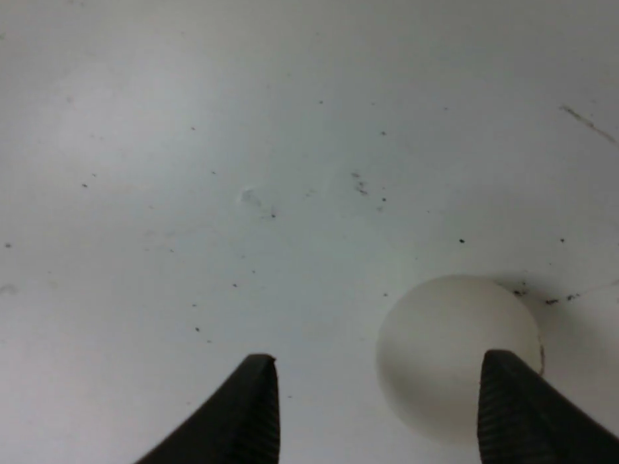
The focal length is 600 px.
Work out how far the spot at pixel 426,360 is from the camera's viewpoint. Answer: 0.165 meters.
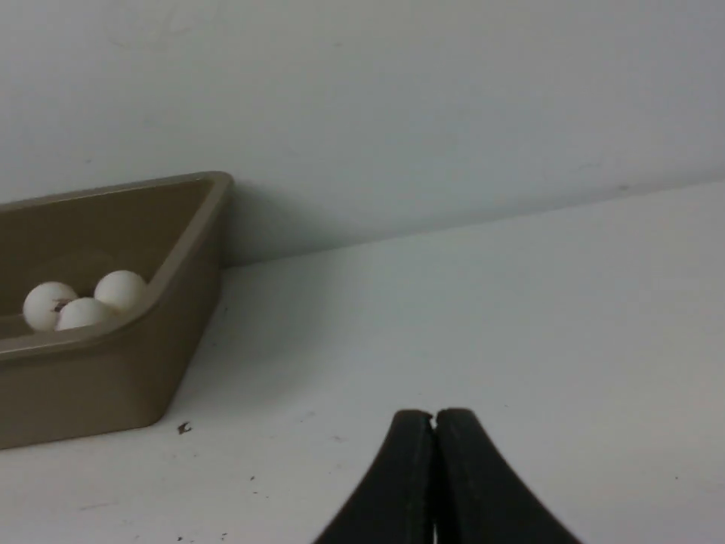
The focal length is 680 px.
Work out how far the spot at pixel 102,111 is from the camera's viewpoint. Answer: 0.549 meters.
